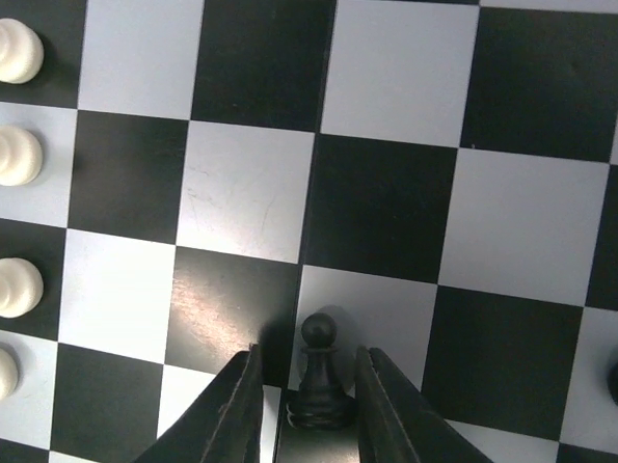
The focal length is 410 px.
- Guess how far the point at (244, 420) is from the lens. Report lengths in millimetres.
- approximately 71 millimetres
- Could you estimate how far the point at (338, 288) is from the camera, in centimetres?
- approximately 9.8 centimetres
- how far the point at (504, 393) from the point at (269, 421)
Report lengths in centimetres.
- approximately 5.6 centimetres
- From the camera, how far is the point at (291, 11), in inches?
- approximately 3.8 inches
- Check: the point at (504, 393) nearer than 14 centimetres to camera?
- yes
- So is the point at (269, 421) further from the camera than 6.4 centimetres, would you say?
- yes
